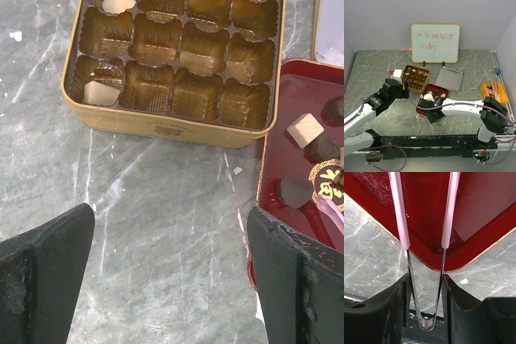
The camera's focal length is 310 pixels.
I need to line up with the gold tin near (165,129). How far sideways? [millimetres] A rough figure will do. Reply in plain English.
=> Approximately 9 mm to the left.
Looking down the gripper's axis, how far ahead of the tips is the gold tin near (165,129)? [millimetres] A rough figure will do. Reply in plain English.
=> Still 127 mm.
